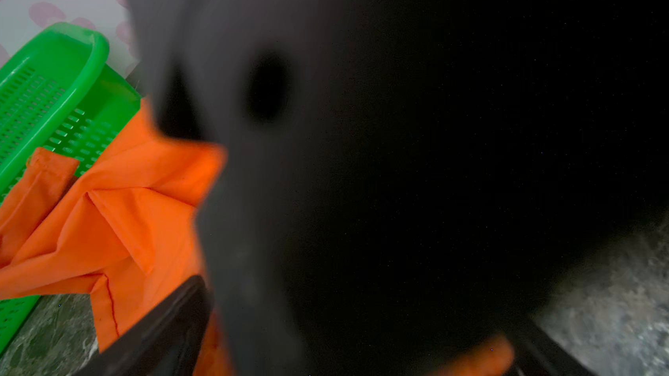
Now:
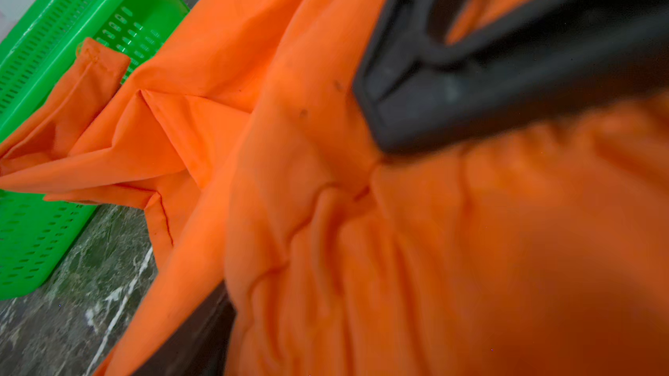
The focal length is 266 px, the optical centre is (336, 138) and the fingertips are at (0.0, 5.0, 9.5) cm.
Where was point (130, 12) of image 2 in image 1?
[83, 112]
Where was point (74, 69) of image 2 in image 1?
[24, 181]
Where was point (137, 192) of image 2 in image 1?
[83, 279]
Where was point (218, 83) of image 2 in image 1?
[163, 176]
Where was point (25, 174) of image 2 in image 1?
out of view
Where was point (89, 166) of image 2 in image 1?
[32, 272]
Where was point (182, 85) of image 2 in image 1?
[128, 181]
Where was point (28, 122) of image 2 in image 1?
out of view
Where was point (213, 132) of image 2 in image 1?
[156, 220]
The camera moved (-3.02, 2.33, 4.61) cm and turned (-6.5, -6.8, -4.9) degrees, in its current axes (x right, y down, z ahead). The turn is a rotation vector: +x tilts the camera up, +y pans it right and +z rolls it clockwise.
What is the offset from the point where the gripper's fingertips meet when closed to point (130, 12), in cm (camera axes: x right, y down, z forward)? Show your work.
Same point in image 1: (83, 112)
Lens distortion: small, but non-square pixels can throw off triangulation
Estimated depth ≈ 20.1 cm
Right of the camera ≈ -15.6 cm
Down from the camera ≈ -8.9 cm
Offset = (right, down, depth) − fingertips = (-15.6, -8.9, 20.1) − (0.0, 5.0, 9.5) = (-15.6, -13.9, 10.6) cm
Would closing now pinch that exact spot? no
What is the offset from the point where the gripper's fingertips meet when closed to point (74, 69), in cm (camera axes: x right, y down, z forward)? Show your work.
Same point in image 1: (24, 181)
Lens distortion: small, but non-square pixels can throw off triangulation
Estimated depth ≈ 16.7 cm
Right of the camera ≈ -16.5 cm
Down from the camera ≈ -4.1 cm
Offset = (right, down, depth) − fingertips = (-16.5, -4.1, 16.7) − (0.0, 5.0, 9.5) = (-16.5, -9.1, 7.2) cm
Would closing now pinch that exact spot? no
